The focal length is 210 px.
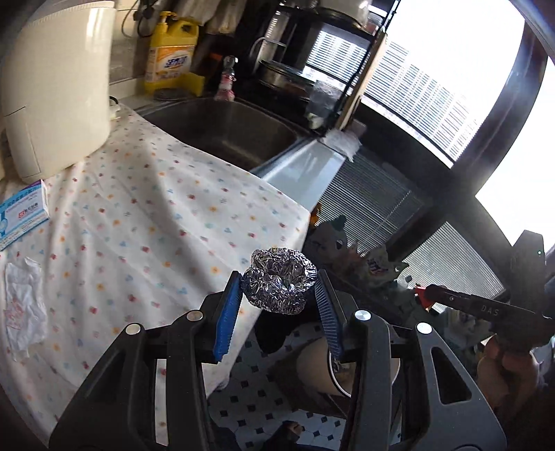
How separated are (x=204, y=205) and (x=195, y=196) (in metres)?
0.02

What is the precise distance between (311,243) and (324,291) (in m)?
0.88

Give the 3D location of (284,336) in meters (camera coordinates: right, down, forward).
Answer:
(0.042, 0.617, 1.034)

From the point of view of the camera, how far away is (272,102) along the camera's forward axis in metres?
0.54

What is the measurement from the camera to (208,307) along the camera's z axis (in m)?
0.08

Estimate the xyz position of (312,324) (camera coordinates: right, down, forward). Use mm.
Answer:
(210, 610, 1159)

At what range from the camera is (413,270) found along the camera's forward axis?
2.898ft

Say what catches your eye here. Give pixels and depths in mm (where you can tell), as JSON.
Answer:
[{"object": "yellow detergent bottle", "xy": [171, 51]}, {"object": "steel sink", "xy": [228, 132], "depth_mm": 577}, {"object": "cream appliance", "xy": [51, 86]}, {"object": "clear plastic wrapper", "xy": [24, 302]}, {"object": "clothed counter", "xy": [139, 226], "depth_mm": 205}, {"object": "crumpled foil ball", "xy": [279, 290], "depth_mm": 115}]

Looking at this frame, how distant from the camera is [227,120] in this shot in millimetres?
554

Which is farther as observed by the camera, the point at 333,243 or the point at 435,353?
the point at 333,243

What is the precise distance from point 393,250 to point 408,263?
116 mm

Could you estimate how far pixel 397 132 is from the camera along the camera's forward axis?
0.62 meters

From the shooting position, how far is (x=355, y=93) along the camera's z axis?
0.42 m

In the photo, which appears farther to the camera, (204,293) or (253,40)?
(253,40)

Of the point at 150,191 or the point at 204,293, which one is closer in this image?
the point at 204,293

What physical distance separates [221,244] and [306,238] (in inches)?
30.79

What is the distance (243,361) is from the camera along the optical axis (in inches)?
35.47

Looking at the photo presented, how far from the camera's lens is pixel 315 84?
1.553ft
